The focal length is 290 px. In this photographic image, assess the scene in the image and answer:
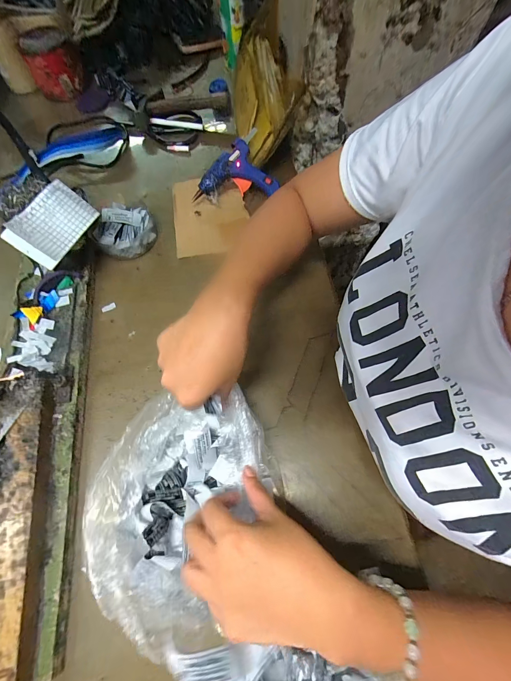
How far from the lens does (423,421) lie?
213mm

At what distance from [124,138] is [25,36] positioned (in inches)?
12.33

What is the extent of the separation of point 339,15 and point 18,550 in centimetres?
66.9

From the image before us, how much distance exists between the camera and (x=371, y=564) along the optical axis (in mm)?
304

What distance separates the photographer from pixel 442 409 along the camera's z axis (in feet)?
0.67

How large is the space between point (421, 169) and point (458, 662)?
353 millimetres

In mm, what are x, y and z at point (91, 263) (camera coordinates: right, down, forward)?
(-250, -118, 448)

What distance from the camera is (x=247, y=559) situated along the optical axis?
202mm

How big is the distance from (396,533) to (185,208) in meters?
0.54

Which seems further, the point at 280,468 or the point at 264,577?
the point at 280,468

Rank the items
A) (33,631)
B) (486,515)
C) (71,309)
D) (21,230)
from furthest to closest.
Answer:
(71,309), (21,230), (33,631), (486,515)

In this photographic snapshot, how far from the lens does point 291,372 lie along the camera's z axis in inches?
15.44

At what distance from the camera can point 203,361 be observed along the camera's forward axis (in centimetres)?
23.9

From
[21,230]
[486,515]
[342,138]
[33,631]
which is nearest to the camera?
[486,515]

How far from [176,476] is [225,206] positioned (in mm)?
424

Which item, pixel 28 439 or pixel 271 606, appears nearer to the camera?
pixel 271 606

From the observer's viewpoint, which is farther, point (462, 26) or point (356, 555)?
point (462, 26)

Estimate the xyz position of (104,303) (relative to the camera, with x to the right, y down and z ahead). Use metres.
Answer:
(-0.226, -0.055, 0.440)

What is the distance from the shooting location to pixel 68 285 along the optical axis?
1.411 feet

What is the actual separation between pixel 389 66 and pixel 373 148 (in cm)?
25.0

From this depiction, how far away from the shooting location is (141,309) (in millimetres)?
441

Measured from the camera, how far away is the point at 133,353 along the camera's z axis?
408mm

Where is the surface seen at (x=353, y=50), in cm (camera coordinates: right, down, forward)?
(12.1, -35.8, 36.4)
